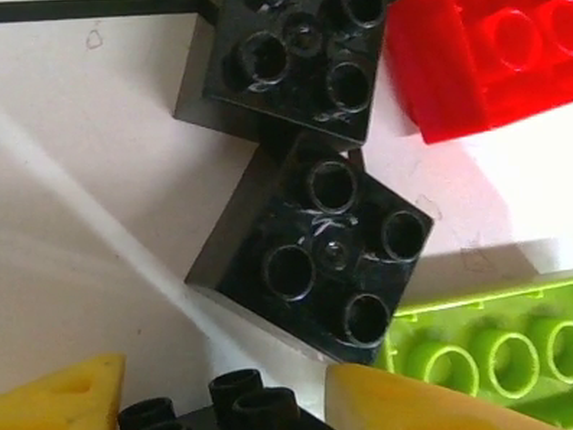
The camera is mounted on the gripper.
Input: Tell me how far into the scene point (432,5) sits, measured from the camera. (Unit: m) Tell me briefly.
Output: The camera sees point (432,5) at a depth of 0.113 m.
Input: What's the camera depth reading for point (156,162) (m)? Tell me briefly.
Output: The z-distance from the camera to point (156,162) is 0.106 m.
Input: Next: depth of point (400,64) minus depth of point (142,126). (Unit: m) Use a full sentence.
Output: Along the optical axis, point (400,64) lies beyond point (142,126) by 0.020 m.
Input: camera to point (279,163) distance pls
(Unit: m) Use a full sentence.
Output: In this image, the depth of point (279,163) is roughly 0.099 m.
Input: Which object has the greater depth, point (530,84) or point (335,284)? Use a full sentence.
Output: In this photo, of point (530,84) and point (335,284), the more distant one is point (530,84).
